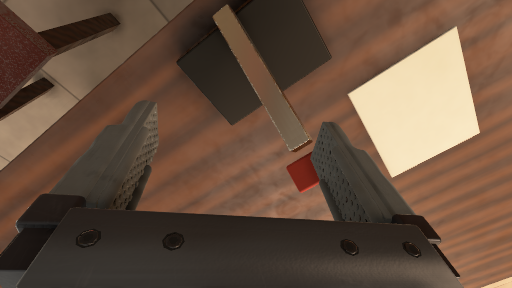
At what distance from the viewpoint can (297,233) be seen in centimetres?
6.6

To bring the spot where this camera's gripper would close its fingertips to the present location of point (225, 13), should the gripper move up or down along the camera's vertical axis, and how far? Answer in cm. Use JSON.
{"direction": "up", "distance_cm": 10.6}

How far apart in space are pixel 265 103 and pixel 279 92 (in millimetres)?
14

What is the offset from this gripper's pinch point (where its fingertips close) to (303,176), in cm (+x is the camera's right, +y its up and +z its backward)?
(4.3, -3.0, -2.8)

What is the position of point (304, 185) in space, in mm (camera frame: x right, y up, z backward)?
(34, -29, -180)

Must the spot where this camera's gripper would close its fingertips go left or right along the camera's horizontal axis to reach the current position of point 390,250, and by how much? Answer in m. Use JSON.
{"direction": "right", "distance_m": 0.044}

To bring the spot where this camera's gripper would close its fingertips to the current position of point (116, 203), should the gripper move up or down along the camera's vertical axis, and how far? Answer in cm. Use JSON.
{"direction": "down", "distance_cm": 2.8}

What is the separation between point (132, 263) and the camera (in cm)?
5.2

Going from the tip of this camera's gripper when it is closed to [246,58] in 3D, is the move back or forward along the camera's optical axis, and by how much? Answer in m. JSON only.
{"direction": "forward", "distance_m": 0.056}

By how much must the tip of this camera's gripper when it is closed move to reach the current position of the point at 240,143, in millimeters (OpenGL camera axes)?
(-11, -6, -185)

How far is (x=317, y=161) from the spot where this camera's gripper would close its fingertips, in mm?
49

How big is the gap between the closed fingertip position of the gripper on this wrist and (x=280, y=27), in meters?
0.138

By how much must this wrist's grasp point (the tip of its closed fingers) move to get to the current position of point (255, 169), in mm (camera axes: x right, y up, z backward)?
(8, -43, -211)

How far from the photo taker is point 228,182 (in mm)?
373

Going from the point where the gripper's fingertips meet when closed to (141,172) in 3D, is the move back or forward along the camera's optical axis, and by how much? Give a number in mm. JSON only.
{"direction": "back", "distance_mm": 33}

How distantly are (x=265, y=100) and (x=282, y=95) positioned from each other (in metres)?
0.014

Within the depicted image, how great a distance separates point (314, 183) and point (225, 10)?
0.536 ft

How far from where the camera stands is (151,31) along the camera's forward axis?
92.4 centimetres

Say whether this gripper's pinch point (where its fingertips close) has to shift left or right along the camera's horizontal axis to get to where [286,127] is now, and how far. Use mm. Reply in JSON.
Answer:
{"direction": "right", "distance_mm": 32}

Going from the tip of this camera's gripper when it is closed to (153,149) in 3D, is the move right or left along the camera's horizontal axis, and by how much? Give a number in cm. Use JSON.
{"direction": "left", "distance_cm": 4.7}
